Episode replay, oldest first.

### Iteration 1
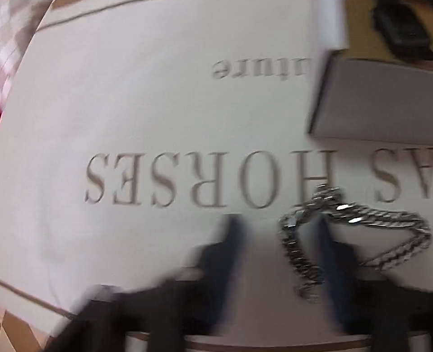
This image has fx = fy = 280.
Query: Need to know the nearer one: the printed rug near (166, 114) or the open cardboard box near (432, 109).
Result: the open cardboard box
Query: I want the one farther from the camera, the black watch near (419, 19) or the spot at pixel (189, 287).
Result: the black watch near (419, 19)
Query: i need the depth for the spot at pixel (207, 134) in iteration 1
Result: approx. 14.5 centimeters

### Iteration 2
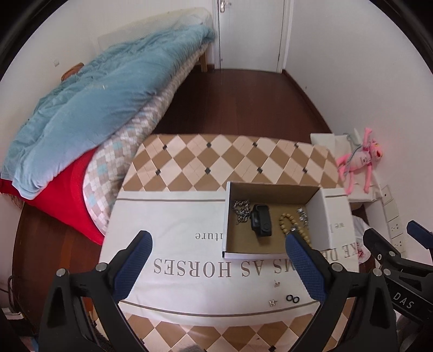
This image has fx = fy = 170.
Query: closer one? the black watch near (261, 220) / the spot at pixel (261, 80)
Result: the black watch near (261, 220)
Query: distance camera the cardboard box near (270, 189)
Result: approx. 28.9 centimeters
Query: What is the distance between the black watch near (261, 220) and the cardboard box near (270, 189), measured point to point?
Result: approx. 6.3 centimeters
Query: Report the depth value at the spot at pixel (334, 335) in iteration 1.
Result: approx. 11.2 centimeters
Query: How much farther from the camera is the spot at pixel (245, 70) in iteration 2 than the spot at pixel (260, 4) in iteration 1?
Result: 168.7 centimeters
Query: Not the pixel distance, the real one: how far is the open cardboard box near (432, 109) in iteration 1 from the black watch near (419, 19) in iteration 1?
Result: approx. 9.4 centimeters
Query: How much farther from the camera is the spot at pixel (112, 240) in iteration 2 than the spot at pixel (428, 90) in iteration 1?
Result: 22.4 centimeters
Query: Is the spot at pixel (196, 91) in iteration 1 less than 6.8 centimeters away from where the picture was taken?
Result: no
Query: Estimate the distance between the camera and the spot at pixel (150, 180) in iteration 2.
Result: approx. 37.2 centimeters
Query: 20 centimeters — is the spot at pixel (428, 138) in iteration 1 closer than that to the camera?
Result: yes
